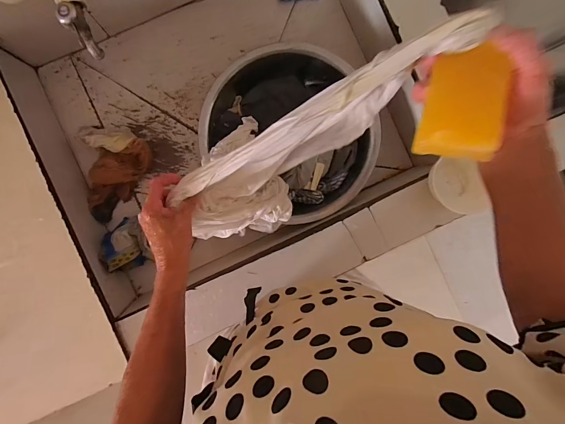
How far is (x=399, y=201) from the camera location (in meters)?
0.58

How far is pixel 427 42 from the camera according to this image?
29.1 centimetres

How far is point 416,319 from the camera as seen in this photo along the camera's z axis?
9.57 inches

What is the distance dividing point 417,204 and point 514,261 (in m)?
0.26

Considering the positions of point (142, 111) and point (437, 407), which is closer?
point (437, 407)

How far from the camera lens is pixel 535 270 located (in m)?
0.32

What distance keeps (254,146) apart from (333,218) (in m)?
0.27

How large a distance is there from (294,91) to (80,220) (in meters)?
0.49

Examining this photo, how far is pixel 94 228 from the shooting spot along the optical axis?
1.943 ft

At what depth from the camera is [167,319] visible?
37.3cm

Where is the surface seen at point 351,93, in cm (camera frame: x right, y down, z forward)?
(7.0, -12.4, 32.3)

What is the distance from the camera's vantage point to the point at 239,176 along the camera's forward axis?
46.7cm

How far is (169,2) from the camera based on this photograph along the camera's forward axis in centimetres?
63.8

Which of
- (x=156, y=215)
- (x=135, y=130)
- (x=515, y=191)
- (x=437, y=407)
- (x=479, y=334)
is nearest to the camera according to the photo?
(x=437, y=407)

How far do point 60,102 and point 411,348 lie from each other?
2.519ft

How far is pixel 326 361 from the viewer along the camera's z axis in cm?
21.4

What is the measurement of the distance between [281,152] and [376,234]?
275 millimetres

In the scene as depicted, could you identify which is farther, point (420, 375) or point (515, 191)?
point (515, 191)

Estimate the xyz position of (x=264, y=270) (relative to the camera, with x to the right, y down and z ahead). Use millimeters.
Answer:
(-37, 104, 563)

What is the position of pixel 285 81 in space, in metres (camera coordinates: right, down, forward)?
(0.003, -0.275, 0.633)

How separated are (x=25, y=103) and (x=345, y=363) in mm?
684

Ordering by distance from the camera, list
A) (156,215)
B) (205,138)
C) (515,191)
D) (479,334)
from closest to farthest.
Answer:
1. (479,334)
2. (515,191)
3. (156,215)
4. (205,138)

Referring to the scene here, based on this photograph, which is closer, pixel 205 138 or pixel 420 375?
pixel 420 375
